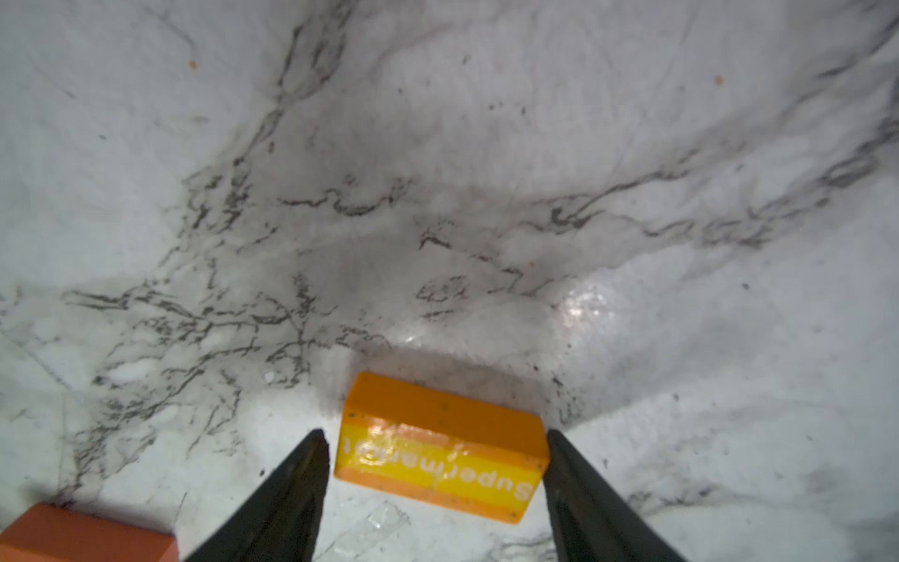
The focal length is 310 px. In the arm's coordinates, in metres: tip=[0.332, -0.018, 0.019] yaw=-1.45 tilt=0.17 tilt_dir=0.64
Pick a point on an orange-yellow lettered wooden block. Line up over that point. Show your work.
Orange-yellow lettered wooden block: pixel (440, 459)
Where the gripper would land: (433, 449)
Error right in the image ≈ 0.003 m
Error up in the image ≈ 0.005 m, after correcting for the viewing angle (in raw pixels, the point is below the landing spot)
Image right, in the arm's axes = (cos(yaw), sin(yaw)) = (cos(-1.45), sin(-1.45)) = (0.121, -0.993)
Image up, in the arm's axes = (-sin(yaw), cos(yaw)) = (0.993, 0.121)
Move = error right * image right + error up * image up = 0.003 * (0.121, -0.993) + 0.005 * (0.993, 0.121) = (0.005, -0.002) m
Goal = tip + move = (0.332, -0.018) + (0.005, -0.002) = (0.337, -0.020) m
Distance to move = sqrt(0.005^2 + (-0.002)^2) = 0.005 m
Lined up before the move (within 0.02 m)? 0.005 < 0.02, so yes
